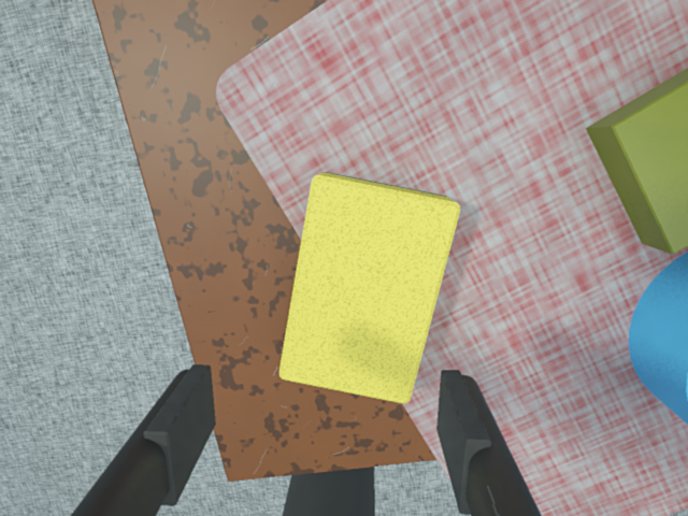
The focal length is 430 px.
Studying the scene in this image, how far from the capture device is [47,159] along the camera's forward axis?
93.3 cm

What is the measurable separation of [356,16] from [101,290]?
0.993m

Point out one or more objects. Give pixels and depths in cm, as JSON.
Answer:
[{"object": "sponge", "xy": [366, 285], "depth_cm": 22.0}]

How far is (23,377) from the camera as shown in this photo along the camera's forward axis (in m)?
1.077

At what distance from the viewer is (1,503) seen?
1183 millimetres

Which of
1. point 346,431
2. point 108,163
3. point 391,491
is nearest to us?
point 346,431

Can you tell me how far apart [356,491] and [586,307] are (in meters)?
0.276

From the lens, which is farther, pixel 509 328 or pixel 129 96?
pixel 509 328

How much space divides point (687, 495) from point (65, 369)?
3.966 ft

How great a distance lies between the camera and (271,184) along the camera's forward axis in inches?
9.51

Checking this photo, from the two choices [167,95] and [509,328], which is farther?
[509,328]

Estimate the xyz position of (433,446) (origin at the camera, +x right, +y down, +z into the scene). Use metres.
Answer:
(0.058, 0.122, 0.279)

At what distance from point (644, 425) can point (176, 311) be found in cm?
93.9

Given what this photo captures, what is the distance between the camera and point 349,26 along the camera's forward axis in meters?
0.219

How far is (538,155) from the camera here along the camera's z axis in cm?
23.0

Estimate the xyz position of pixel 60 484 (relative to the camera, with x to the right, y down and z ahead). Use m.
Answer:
(-0.760, 0.607, 1.155)

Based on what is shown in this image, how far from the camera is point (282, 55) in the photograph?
0.735ft

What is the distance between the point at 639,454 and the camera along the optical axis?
272 mm
